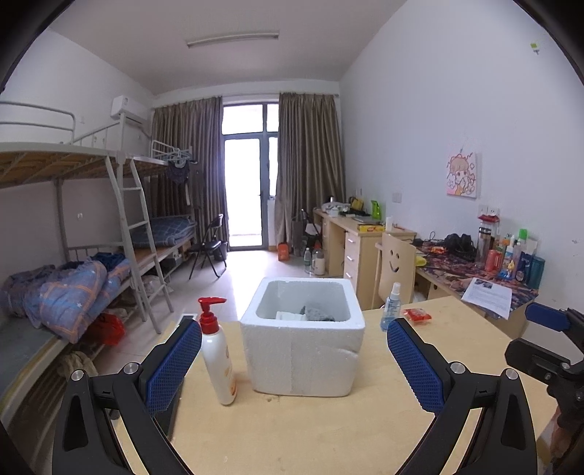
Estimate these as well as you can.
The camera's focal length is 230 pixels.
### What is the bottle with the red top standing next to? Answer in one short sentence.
It is standing next to a white bin.

### Given 300 millimetres, is the red packet located at (x=417, y=315) nearer the camera than that? Yes or no?
no

### The spot located at (x=318, y=312) is how far from the red packet located at (x=417, y=315)? Measure in mm. No need to be exact.
310

### depth from camera for the spot located at (x=318, y=312)
Measure in mm. No need to be exact.
430

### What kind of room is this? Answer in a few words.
A dorm-style room with bunk beds

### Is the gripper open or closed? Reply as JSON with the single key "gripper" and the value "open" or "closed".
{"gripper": "open"}

### The white foam box located at (x=303, y=350) is how far from the camera? Measure in mm. No need to be exact.
303

